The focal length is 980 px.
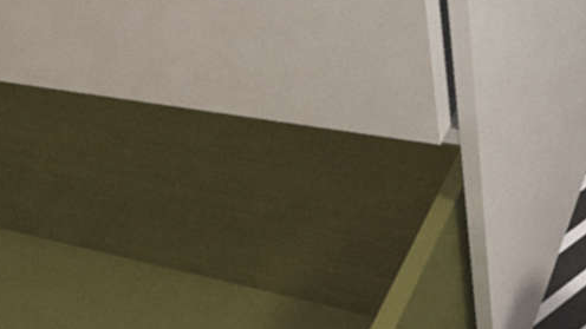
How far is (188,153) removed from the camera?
1.624 ft

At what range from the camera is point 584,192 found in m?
0.574

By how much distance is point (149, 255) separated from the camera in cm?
56.9

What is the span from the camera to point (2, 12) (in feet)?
1.355

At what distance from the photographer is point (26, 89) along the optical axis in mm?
519

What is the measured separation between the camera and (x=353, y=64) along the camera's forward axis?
0.348 m

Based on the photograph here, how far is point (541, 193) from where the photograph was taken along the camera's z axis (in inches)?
18.80

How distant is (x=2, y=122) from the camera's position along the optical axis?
548mm
